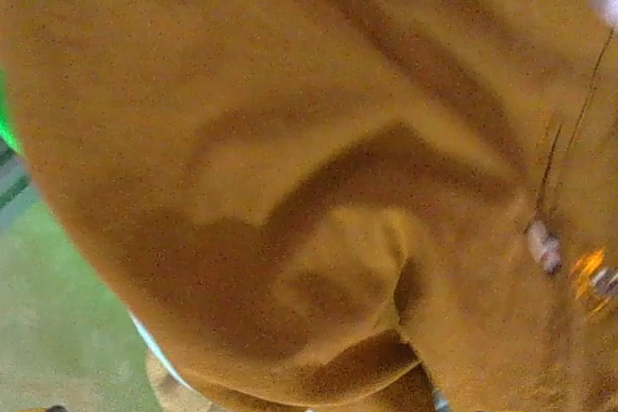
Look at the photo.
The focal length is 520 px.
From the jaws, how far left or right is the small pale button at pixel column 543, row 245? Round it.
Right 5 inches

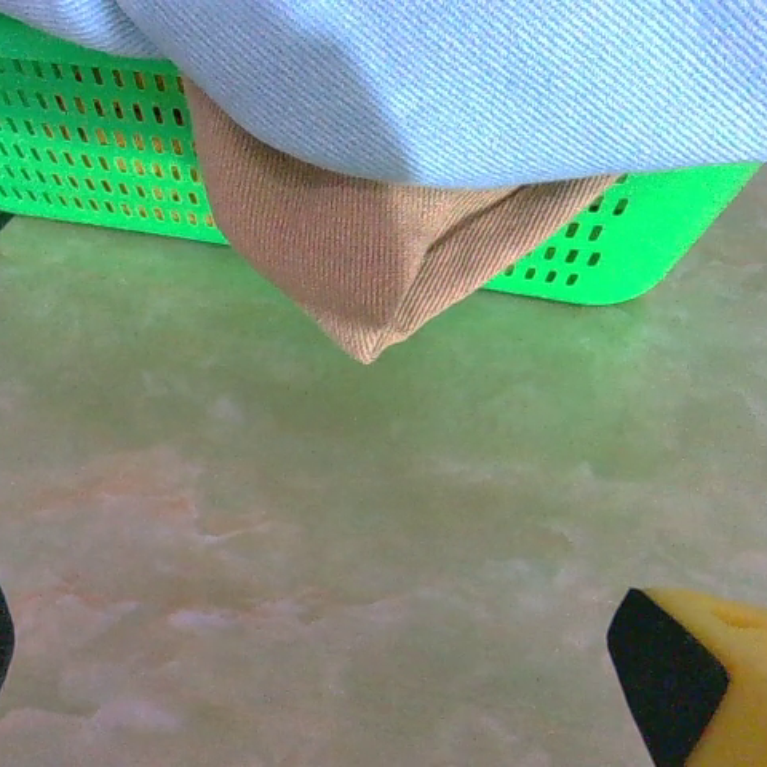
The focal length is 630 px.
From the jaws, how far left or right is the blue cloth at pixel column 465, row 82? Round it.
Right 1 inch

